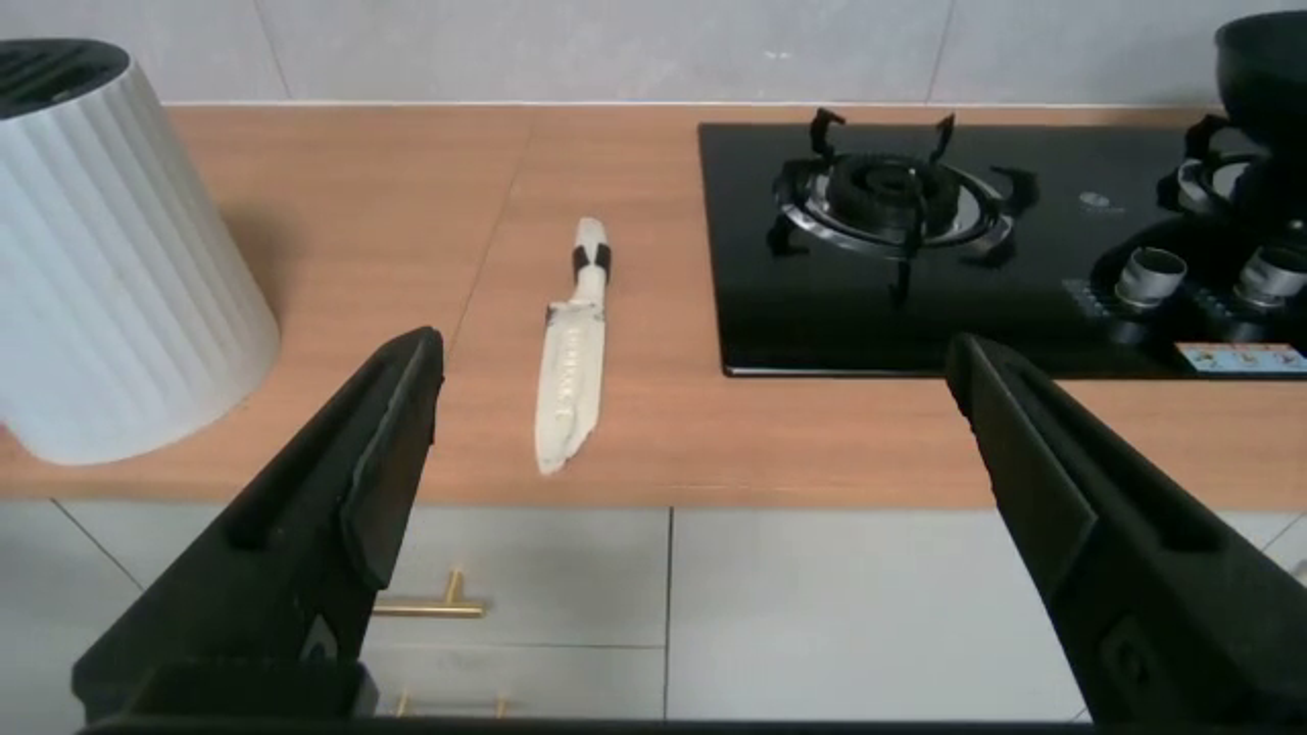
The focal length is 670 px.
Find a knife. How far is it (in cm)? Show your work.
Pixel: (572, 368)
Opposite edges: (544, 343), (603, 349)
Span in pixels = √((603 - 544)² + (349 - 343)²) = 59 px
True span ≈ 4.0 cm
Depth = focal length × true span / span in pixels = 670 × 4.0 / 59 = 45.4 cm
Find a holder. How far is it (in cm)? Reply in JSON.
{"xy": [113, 256], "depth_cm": 34.8}
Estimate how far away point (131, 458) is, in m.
0.398
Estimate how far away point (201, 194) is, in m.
0.403
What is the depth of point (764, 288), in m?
0.513
